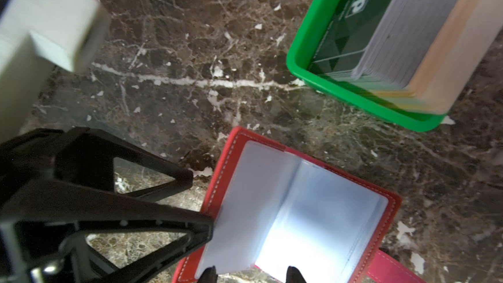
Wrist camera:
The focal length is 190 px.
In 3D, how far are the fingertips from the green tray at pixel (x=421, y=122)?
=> Roughly 124 millimeters.
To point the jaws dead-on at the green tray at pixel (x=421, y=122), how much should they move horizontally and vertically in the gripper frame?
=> 99 millimeters to the right, 60 millimeters up.
